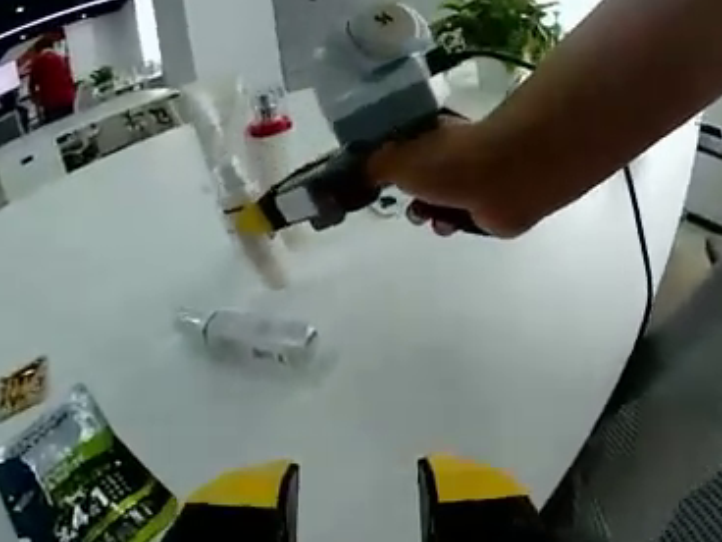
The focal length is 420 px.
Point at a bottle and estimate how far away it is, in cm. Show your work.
Position in the image: (236, 334)
Edges: (241, 360), (249, 313)
Size in the image = sqrt((249 - 241)^2 + (360 - 313)^2) = 48 px
Physical size: about 3.5 cm
Depth = focal length * physical size / size in the image = 420 * 3.5 / 48 = 30.6 cm
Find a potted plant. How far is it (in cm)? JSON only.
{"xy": [493, 16], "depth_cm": 92.6}
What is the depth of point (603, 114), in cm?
16.6
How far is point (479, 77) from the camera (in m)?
1.089
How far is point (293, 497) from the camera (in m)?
0.097
